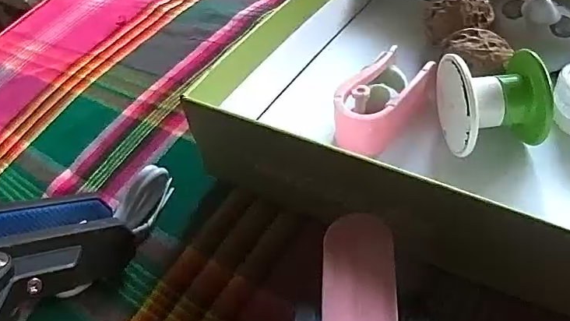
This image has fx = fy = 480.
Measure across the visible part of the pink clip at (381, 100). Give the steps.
Real span ≈ 2.5 cm
Opposite edges: (353, 77), (408, 122)
Span in the image = √((408 − 353)² + (122 − 77)²) = 71 px
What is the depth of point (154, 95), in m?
0.20
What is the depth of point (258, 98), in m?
0.17
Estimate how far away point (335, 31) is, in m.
0.21
